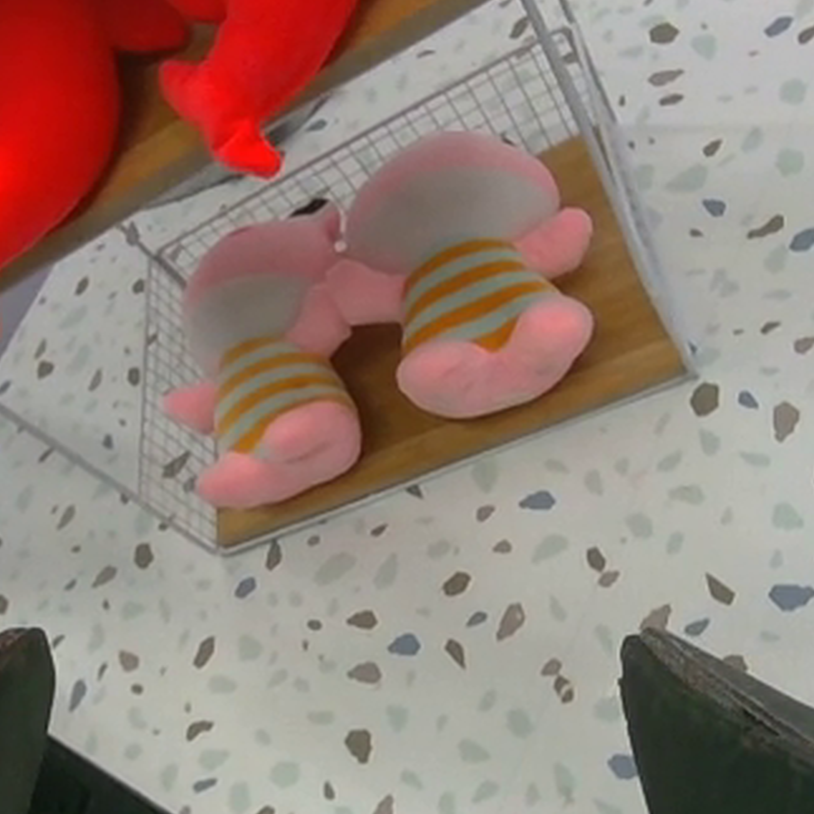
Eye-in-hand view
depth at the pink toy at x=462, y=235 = 51.4 cm
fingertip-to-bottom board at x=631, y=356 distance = 40.6 cm
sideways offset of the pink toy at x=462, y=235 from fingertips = right: 6.4 cm
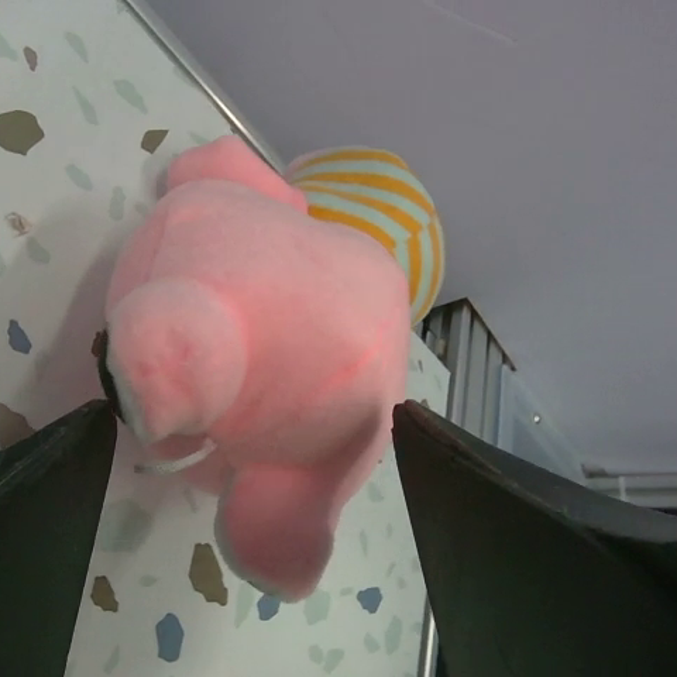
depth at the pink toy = 13.9 cm
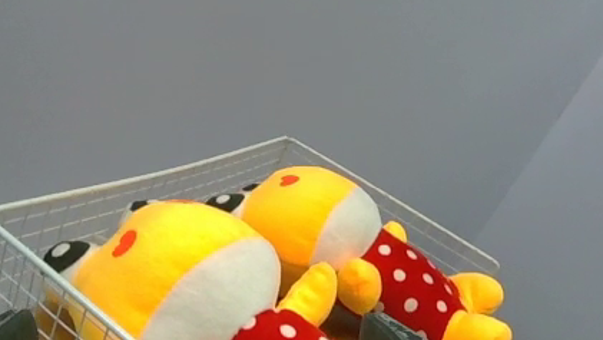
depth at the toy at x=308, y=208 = 34.6 cm
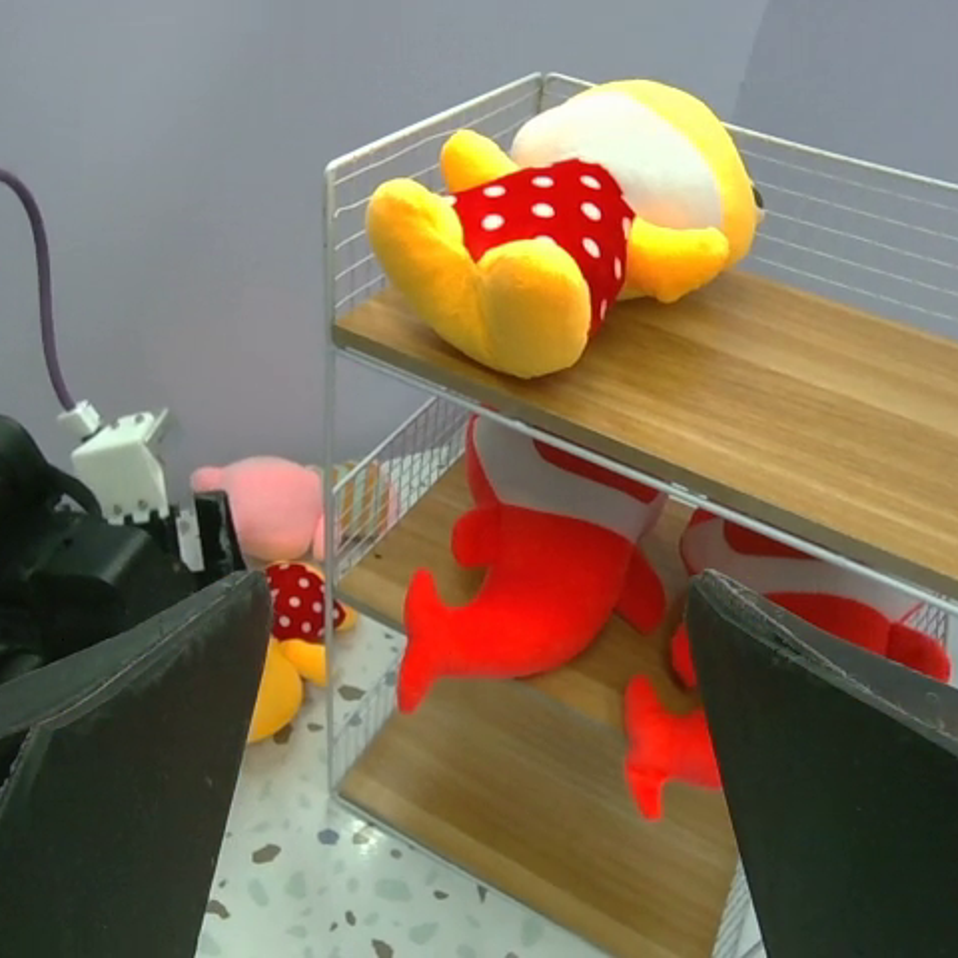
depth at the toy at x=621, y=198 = 32.1 cm
